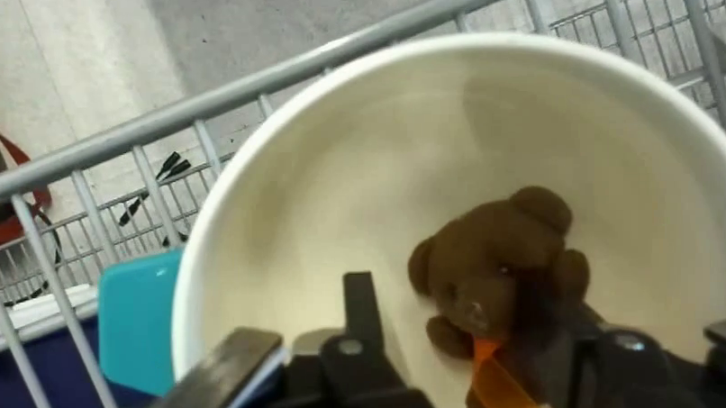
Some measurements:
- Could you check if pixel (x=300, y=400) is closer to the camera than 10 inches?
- yes
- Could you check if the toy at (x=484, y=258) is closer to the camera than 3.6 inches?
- no
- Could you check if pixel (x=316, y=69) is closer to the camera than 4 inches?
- no
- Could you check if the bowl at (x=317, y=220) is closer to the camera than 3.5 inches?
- no
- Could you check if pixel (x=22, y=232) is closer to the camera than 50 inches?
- yes
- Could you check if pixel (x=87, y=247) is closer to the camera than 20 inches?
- no
